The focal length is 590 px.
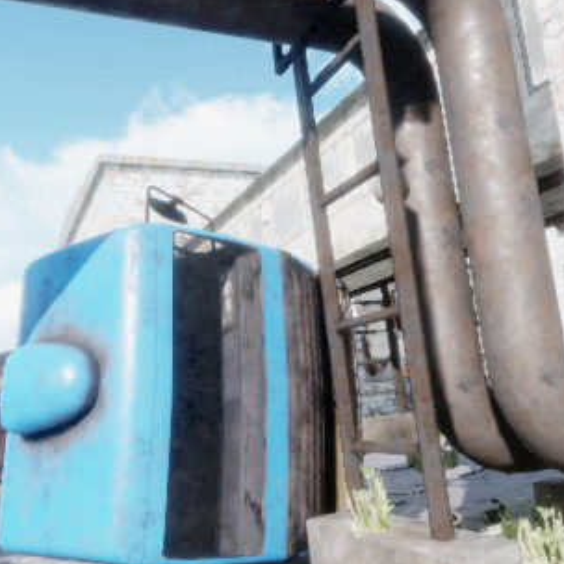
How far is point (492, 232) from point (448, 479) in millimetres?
6184

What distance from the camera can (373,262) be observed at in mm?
13772

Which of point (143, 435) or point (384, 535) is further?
point (143, 435)

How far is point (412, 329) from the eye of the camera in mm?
4175

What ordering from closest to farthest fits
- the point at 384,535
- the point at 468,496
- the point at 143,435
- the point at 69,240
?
the point at 384,535 < the point at 143,435 < the point at 468,496 < the point at 69,240

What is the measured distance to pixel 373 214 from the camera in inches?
478

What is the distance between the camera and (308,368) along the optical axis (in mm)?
5733

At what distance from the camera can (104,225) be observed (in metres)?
23.2

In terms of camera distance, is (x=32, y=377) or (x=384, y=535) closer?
(x=384, y=535)

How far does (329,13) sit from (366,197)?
24.1 ft

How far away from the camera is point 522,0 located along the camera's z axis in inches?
443

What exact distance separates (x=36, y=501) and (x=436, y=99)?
5064 mm

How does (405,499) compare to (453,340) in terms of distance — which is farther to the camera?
(405,499)

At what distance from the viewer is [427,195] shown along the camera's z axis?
5476 mm

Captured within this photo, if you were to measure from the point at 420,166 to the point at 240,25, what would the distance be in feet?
6.55

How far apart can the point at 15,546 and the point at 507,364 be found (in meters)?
4.26

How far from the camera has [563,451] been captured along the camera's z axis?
4.49 m

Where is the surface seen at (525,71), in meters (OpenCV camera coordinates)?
(3.47, -2.98, 8.98)

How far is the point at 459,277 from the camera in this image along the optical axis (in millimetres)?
5370

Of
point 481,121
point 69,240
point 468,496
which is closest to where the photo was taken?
point 481,121

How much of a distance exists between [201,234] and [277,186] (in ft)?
34.9

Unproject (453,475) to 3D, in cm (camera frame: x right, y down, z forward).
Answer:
(277, 319, 968)

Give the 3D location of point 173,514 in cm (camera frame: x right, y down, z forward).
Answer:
(-107, 228, 559)
